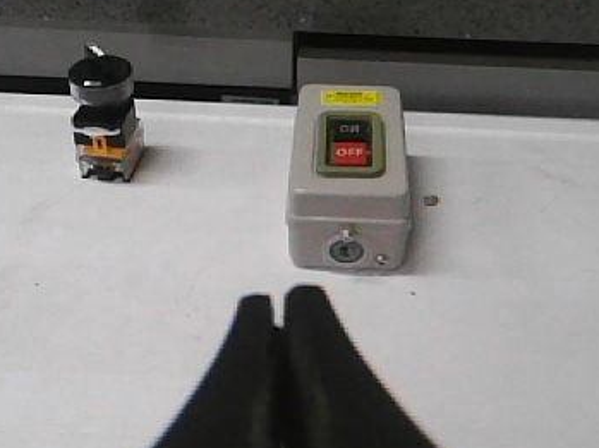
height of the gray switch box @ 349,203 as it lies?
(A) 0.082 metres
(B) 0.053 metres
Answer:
B
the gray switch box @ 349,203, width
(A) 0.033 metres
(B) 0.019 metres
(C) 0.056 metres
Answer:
C
